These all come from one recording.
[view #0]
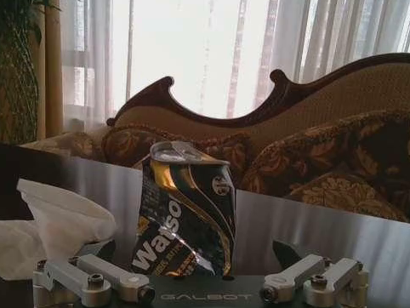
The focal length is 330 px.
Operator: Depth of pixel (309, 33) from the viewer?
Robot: around 208 centimeters
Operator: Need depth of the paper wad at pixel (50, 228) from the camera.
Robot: around 24 centimeters
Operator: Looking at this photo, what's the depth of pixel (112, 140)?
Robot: around 158 centimeters
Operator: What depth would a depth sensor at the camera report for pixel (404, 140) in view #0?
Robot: around 124 centimeters
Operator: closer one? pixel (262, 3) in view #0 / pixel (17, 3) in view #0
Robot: pixel (17, 3) in view #0
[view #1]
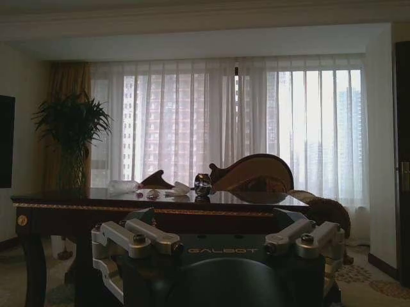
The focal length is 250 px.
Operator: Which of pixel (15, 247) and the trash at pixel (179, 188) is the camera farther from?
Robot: pixel (15, 247)
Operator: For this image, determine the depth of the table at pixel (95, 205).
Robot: around 97 centimeters
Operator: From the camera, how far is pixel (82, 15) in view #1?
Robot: around 250 centimeters
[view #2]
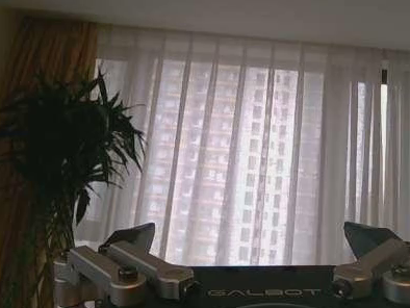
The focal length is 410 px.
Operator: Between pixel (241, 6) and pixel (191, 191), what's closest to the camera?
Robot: pixel (241, 6)
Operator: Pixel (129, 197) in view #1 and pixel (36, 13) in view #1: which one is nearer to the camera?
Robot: pixel (129, 197) in view #1
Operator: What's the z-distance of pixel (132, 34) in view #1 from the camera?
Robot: around 247 centimeters
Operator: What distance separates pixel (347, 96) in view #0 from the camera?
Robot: around 149 centimeters
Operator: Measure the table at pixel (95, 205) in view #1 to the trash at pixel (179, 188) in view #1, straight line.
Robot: around 35 centimeters
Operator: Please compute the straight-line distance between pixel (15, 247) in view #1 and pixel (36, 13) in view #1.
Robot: around 256 centimeters
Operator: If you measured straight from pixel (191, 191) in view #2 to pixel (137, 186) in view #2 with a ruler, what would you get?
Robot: around 35 centimeters
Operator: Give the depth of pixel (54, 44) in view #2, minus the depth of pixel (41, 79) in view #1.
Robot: -47 centimeters
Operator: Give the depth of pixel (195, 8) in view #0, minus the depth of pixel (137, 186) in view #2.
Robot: -47 centimeters
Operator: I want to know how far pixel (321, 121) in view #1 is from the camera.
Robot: around 313 centimeters
